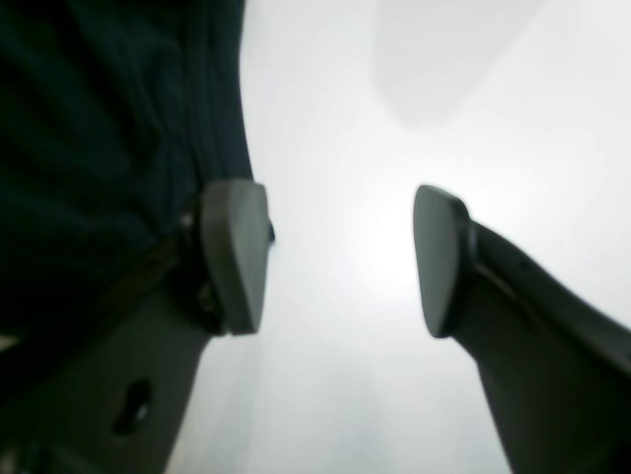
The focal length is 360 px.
Operator: Does the spot at (x=416, y=429) lie beyond 70 millimetres of the camera? Yes or no?
Robot: Yes.
Operator: How far apart are the spot at (x=416, y=429) and the shirt at pixel (x=48, y=131) in real space, point to point? Use a full sentence.
Robot: Going straight from the spot at (x=416, y=429) to the shirt at pixel (x=48, y=131) covers 210 millimetres.
Operator: Figure out the depth difference between the shirt at pixel (x=48, y=131) and the closer spot at (x=494, y=316)
Use a full sentence.
Robot: In this image, the shirt at pixel (x=48, y=131) is behind the spot at (x=494, y=316) by roughly 72 millimetres.
Operator: Are the camera and the spot at (x=354, y=72) separated by more than 500 millimetres? Yes or no?
Robot: No.
Operator: Quick one: depth of the spot at (x=436, y=145)? Use a full sentence.
Robot: The distance between the lens and the spot at (x=436, y=145) is 216 millimetres.
Operator: Can you estimate how far the spot at (x=59, y=68) is from the spot at (x=354, y=72)? Use a full sentence.
Robot: A straight line from the spot at (x=354, y=72) to the spot at (x=59, y=68) would be 141 millimetres long.
Operator: In terms of distance from the camera, does the spot at (x=325, y=172) exceed the spot at (x=480, y=59)? Yes or no?
Robot: No.
Operator: Estimate how far from the lens the spot at (x=59, y=68) is. Use a full sentence.
Robot: In this image, the depth of the spot at (x=59, y=68) is roughly 157 millimetres.
